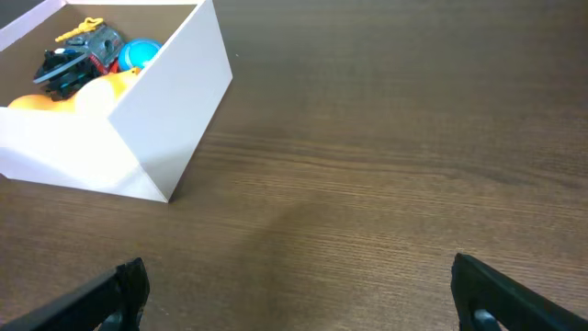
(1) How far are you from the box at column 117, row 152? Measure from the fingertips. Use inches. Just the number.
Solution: 7.3
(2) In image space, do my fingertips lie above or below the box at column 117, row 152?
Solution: below
